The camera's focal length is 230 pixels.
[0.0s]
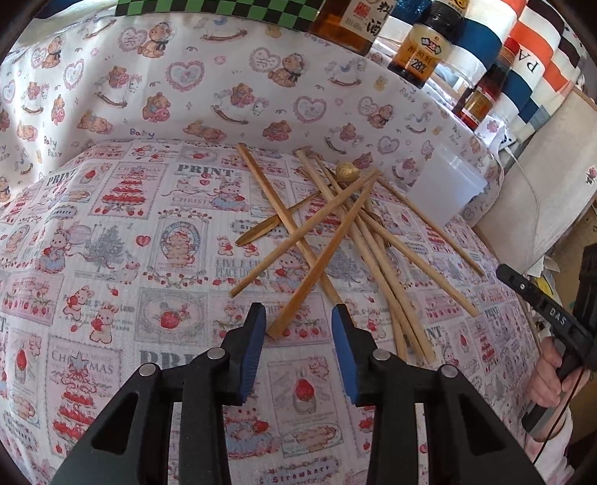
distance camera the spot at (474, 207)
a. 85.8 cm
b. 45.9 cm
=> b
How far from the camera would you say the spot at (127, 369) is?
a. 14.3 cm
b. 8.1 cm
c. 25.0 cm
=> b
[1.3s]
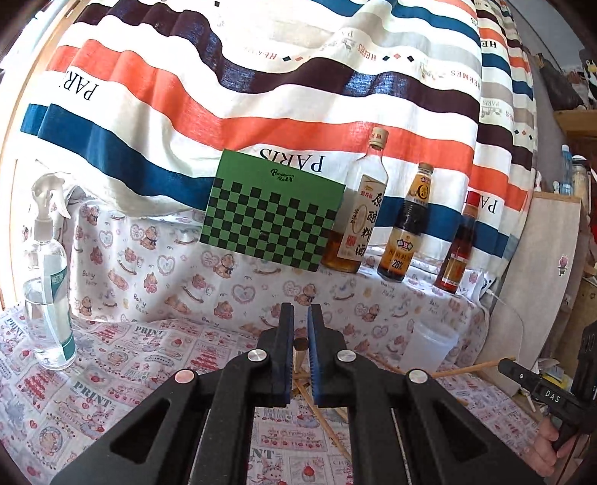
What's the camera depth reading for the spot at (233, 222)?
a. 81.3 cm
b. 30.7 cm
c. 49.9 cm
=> b
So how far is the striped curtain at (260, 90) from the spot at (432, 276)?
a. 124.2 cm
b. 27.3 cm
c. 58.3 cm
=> c
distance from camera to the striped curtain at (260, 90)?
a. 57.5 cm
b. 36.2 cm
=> b
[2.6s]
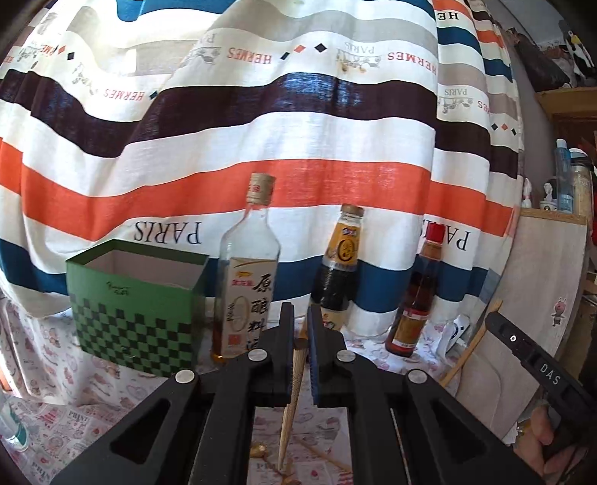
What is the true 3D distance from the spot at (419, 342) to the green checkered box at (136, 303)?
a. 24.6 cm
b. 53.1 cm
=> b
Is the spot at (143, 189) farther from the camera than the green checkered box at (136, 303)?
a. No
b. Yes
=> b
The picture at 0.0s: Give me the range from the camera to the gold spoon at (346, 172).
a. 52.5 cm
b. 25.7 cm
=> b
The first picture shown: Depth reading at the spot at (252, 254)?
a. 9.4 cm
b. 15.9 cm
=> b
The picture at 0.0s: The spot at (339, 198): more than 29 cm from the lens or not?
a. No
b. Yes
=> a
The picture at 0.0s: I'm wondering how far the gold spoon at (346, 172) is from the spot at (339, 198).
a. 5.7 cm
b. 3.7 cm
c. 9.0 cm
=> a
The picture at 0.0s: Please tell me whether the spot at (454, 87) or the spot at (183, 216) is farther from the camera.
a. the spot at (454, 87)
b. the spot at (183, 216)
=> a
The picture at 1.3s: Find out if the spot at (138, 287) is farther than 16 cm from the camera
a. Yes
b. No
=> a
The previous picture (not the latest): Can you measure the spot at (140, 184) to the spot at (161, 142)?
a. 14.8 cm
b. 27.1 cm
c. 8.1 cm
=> c
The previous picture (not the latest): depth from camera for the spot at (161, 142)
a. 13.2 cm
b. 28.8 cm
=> b
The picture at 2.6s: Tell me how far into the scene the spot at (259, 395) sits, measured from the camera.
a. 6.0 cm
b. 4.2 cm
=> a
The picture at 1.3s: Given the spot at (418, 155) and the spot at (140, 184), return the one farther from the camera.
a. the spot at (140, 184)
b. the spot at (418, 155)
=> b
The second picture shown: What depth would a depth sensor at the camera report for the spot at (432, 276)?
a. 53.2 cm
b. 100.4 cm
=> a
